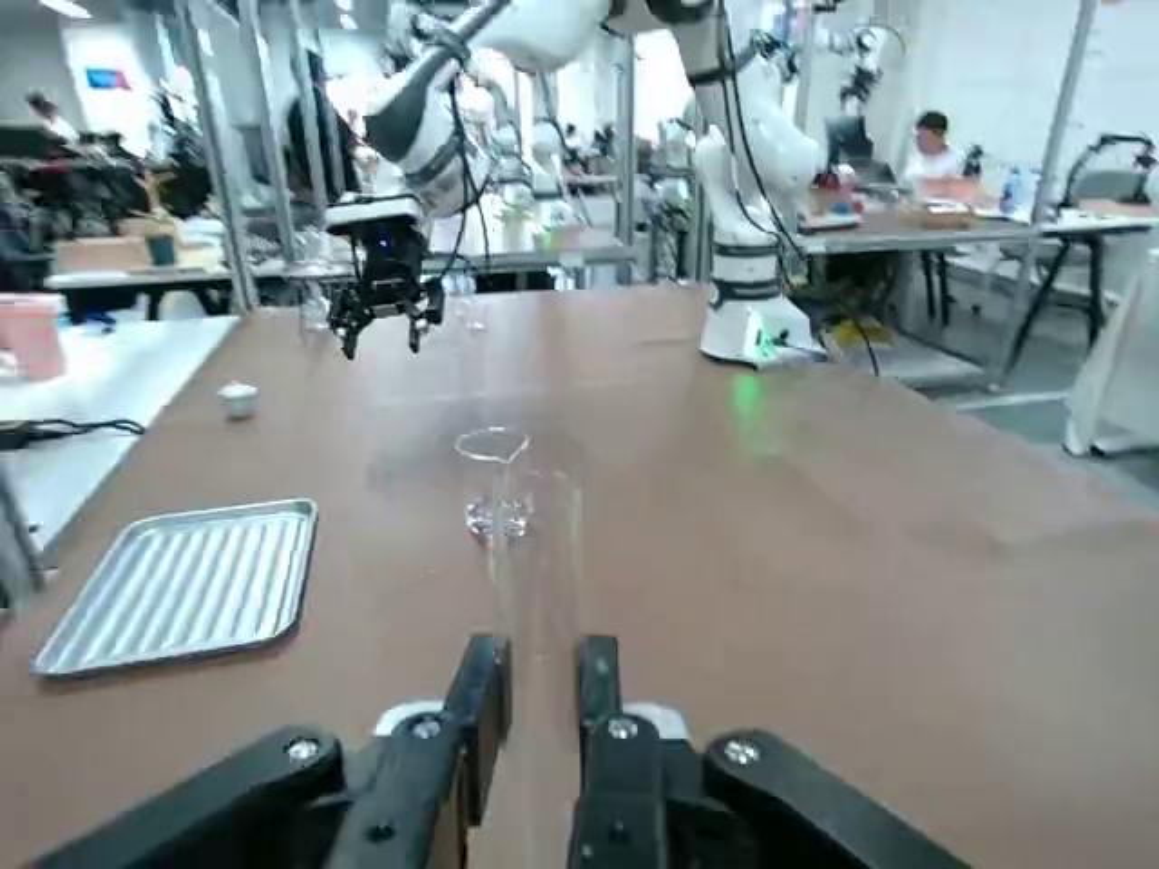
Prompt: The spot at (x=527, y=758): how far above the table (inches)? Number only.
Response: 10.9

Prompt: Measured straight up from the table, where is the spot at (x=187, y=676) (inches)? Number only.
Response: 0.0

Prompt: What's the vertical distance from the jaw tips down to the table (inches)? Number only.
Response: 11.3

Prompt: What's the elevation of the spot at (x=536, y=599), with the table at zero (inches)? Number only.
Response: 12.1

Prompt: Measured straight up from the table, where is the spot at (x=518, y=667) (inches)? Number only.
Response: 11.7

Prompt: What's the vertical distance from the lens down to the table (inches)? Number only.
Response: 15.6

